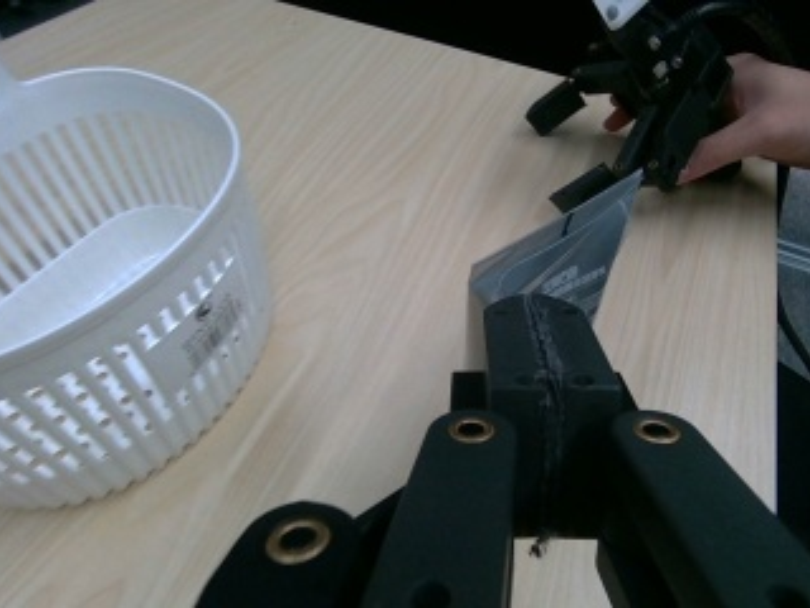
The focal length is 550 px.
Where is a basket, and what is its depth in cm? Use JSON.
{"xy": [110, 310], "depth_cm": 15.8}
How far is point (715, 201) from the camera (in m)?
0.384
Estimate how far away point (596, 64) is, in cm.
37.9
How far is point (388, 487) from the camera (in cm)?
23.2
